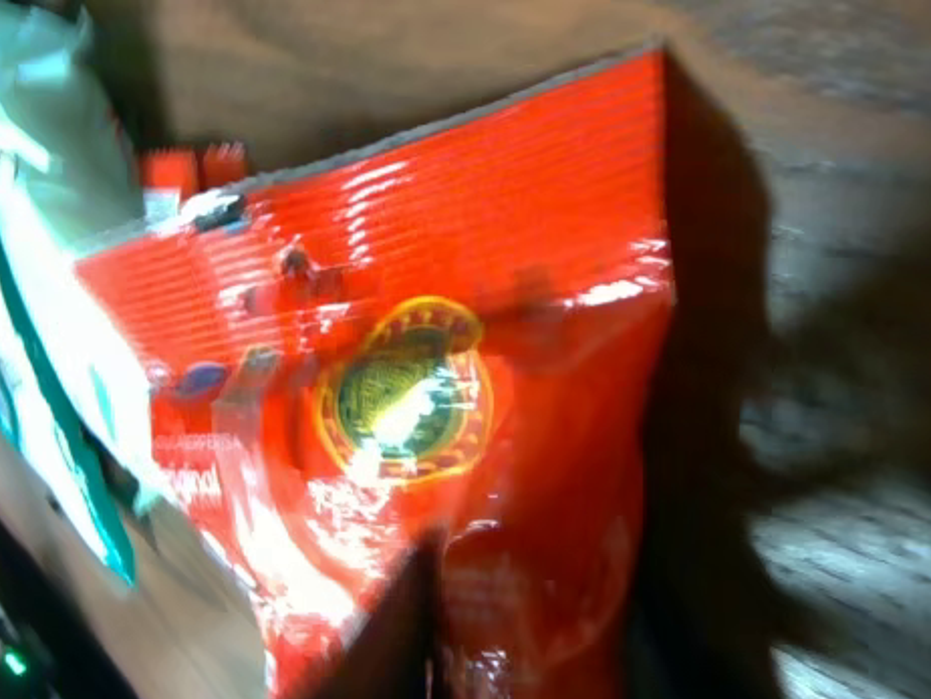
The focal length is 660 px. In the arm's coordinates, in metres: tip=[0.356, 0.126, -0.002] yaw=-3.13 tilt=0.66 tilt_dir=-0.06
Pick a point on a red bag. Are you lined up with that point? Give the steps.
Red bag: pixel (389, 321)
Where the gripper would land if lowered straight down: (561, 550)
Error right in the image ≈ -0.022 m
Error up in the image ≈ 0.037 m
Image right, in the arm's axes = (cos(yaw), sin(yaw)) = (cos(-3.13), sin(-3.13)) = (-1.000, -0.012)
Image up, in the arm's axes = (-sin(yaw), cos(yaw)) = (0.012, -1.000)
Move = error right × image right + error up × image up = -0.022 × (-1.000, -0.012) + 0.037 × (0.012, -1.000) = (0.022, -0.037) m
Goal = tip + move = (0.356, 0.126) + (0.022, -0.037) = (0.378, 0.089) m
Length of the move = √(0.022² + (-0.037)²) = 0.043 m
Lined up (within 0.02 m)? 0.043 ≥ 0.02, so no
